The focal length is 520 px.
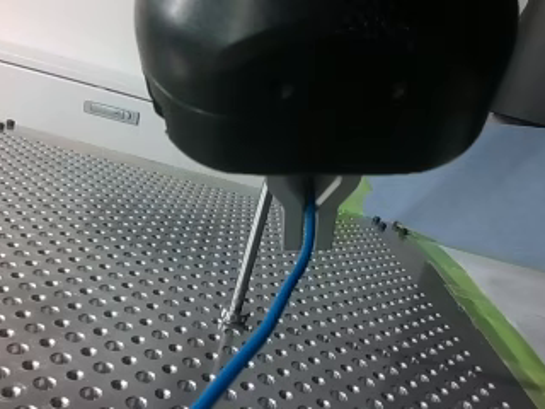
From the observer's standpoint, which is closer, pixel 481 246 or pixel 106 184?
pixel 106 184

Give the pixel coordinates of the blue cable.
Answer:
(278, 304)

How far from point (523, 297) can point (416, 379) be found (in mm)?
306

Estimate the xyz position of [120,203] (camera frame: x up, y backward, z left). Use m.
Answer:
(0.001, -0.487, 0.144)

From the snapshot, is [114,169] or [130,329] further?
[114,169]

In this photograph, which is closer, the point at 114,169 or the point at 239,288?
the point at 239,288

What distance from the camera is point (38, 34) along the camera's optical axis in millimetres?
1317

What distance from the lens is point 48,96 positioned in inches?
43.43

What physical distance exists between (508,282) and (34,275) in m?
0.515

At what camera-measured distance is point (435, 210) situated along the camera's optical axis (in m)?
0.908

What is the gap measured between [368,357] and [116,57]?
3.931 feet

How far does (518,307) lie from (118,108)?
2.885ft

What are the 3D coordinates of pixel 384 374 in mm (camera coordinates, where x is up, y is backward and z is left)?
(-102, -310, -67)

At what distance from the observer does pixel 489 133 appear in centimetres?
111.2

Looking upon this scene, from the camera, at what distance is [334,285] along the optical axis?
43.5 centimetres

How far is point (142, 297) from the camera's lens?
1.062 feet

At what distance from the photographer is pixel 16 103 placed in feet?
3.619

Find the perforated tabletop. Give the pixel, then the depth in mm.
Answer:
(28, 280), 303 mm

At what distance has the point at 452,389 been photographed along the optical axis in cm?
31.6
